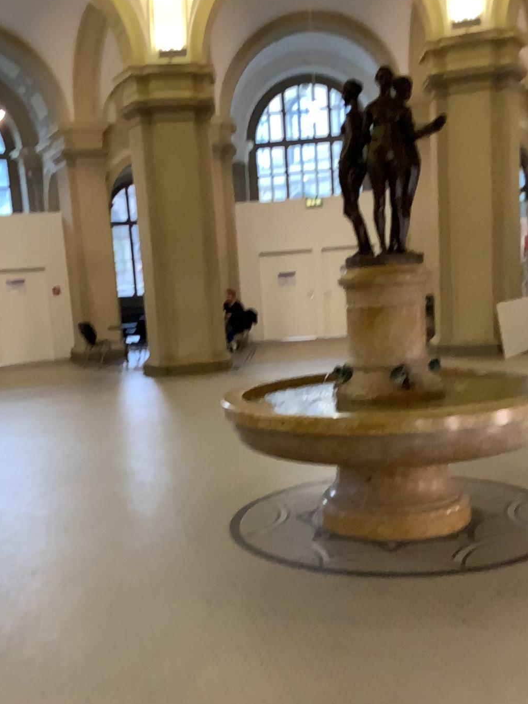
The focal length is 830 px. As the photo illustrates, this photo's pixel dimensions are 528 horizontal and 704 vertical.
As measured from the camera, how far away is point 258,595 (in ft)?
12.6

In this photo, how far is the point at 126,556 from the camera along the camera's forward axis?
14.8 feet

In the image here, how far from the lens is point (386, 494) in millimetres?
4604

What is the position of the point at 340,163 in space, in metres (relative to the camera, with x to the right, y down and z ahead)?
(0.43, -1.08, 4.84)

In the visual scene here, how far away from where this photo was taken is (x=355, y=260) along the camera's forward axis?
471 cm

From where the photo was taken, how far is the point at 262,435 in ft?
14.1

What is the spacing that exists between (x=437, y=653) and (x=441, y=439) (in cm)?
110

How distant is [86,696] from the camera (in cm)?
294

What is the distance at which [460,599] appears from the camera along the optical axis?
3.68 meters

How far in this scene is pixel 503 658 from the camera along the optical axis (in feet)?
10.1

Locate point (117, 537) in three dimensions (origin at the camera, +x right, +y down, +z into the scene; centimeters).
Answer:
(-87, 111, 484)

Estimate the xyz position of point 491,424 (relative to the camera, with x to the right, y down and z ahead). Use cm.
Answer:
(109, 35, 396)

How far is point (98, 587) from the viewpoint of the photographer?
13.3 feet
